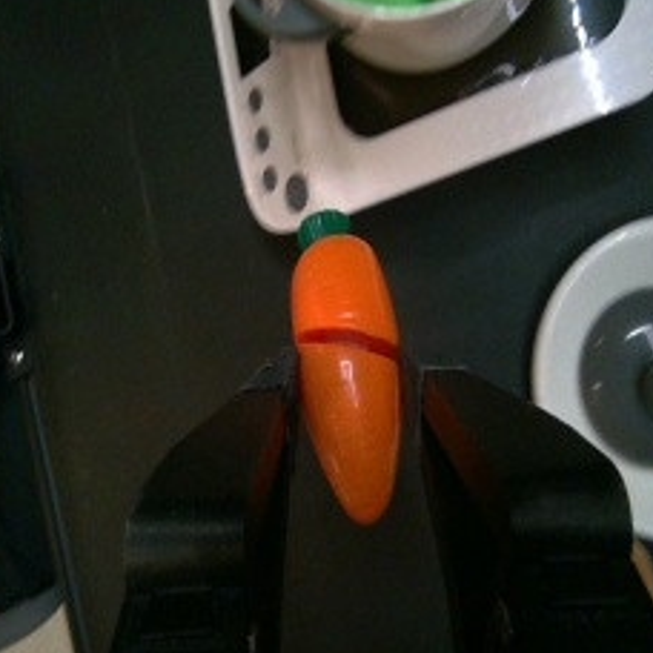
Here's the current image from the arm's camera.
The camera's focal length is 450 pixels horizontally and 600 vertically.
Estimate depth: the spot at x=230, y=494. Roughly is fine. 8 cm
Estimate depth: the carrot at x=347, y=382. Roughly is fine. 13 cm
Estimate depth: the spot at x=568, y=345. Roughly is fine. 20 cm
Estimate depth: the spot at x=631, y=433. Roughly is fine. 20 cm
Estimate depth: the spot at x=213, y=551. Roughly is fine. 7 cm
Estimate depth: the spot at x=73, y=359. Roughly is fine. 28 cm
